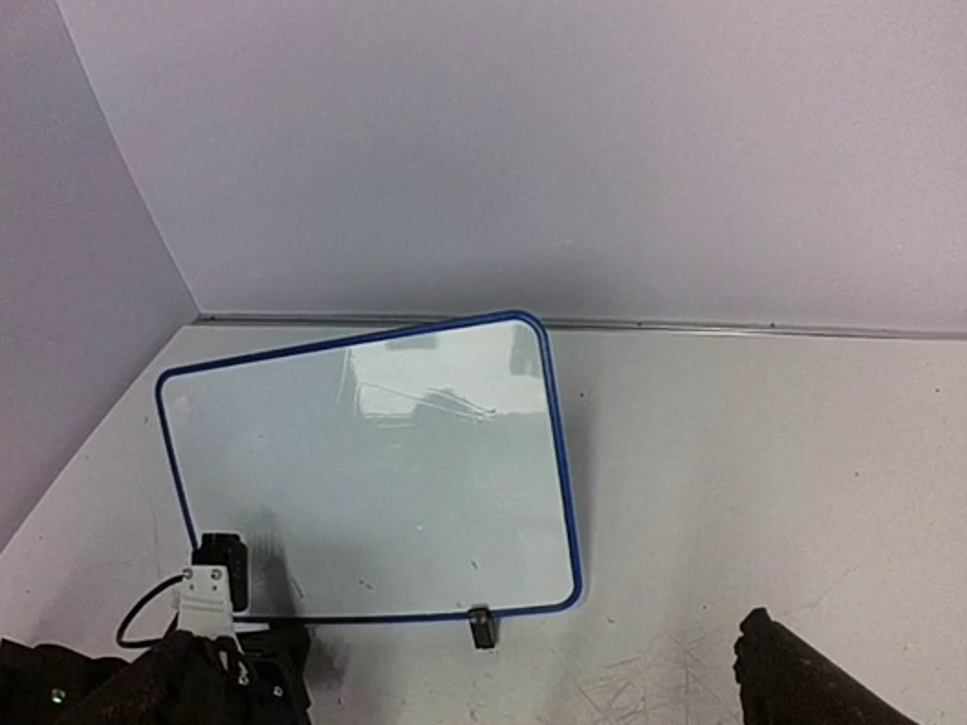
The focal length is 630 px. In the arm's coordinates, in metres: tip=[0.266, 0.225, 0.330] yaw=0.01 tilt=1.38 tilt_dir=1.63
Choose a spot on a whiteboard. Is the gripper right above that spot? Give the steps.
Whiteboard: at (385, 467)
Where the gripper would land: below the picture
Gap right in the picture: about -0.112 m
Gap up in the picture: about 0.243 m
Picture right, in the arm's axes = (cos(yaw), sin(yaw)) = (cos(0.01), sin(0.01)) = (1.000, 0.010)
Picture up, in the arm's axes = (-sin(yaw), cos(yaw)) = (-0.010, 1.000)
Move = gap right * picture right + gap up * picture up = -0.112 * (1.000, 0.010) + 0.243 * (-0.010, 1.000) = (-0.114, 0.242) m
New position = tip + move = (0.266, 0.225) + (-0.114, 0.242) = (0.152, 0.467) m
Length of the move = sqrt((-0.114)^2 + 0.242^2) = 0.268 m
Lined up (within 0.02 m)? 0.268 >= 0.02, so no
